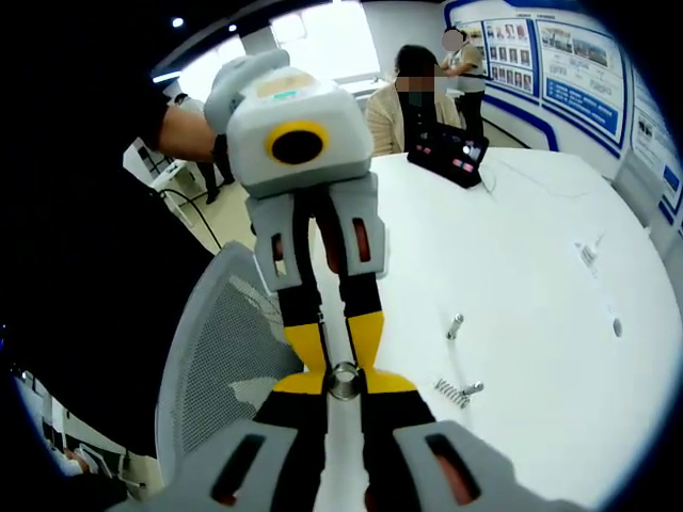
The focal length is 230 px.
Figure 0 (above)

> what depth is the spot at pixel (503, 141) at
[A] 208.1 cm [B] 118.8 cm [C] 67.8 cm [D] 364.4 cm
[A]
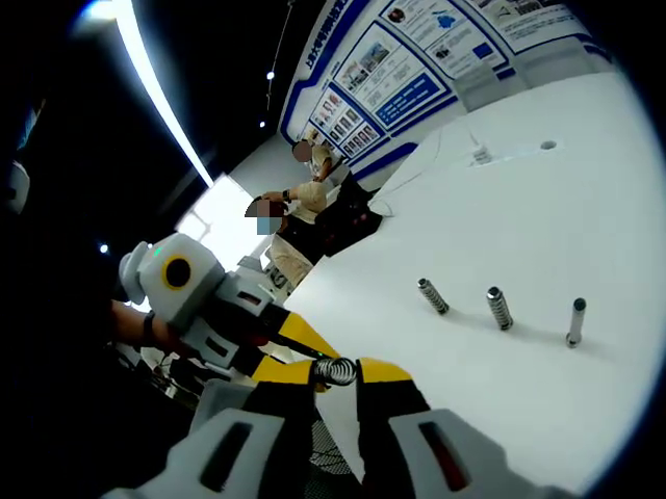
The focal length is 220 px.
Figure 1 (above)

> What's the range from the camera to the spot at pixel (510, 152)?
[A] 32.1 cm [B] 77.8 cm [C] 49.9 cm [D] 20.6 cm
[A]
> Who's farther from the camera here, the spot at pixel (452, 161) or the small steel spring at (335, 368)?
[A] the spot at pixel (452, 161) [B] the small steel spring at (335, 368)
[A]
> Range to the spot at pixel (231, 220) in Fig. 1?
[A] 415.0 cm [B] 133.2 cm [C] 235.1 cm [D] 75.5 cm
[A]
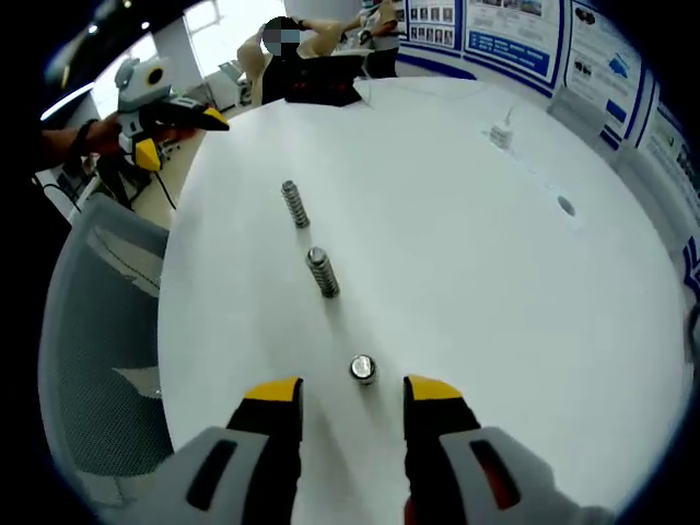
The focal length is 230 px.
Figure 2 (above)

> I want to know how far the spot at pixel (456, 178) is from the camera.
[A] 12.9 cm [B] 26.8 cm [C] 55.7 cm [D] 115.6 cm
[B]
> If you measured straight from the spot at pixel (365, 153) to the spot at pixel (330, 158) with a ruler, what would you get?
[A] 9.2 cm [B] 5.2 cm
[B]
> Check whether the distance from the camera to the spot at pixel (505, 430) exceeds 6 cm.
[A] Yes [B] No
[A]
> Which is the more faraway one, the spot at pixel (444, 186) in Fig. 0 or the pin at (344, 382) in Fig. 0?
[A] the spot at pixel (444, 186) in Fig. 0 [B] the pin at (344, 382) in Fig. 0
[A]
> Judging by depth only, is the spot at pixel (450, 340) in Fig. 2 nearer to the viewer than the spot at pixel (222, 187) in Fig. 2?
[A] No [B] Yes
[B]
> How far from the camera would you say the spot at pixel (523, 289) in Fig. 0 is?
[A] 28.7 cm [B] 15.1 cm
[A]
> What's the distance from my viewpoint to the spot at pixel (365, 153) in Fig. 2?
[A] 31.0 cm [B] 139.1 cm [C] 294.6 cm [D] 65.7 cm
[A]
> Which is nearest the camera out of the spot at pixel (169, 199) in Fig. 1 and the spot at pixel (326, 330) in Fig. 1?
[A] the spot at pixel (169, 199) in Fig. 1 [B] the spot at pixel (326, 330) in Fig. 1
[B]
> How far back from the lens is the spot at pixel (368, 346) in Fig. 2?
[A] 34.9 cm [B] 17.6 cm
[B]
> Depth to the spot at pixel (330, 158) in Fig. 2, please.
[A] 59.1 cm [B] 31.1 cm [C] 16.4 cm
[B]
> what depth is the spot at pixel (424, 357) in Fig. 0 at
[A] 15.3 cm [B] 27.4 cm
[B]
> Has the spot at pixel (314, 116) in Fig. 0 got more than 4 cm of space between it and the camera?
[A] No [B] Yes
[B]
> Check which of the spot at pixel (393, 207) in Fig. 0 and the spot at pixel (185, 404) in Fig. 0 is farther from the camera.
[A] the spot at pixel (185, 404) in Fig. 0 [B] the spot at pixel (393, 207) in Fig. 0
[B]
